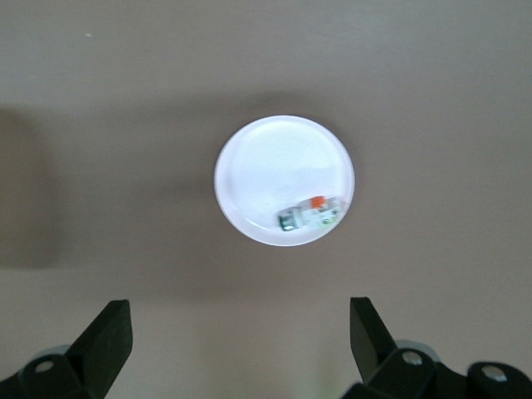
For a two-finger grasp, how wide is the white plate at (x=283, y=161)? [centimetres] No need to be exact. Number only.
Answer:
19
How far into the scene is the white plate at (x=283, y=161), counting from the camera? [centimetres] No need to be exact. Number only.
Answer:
50
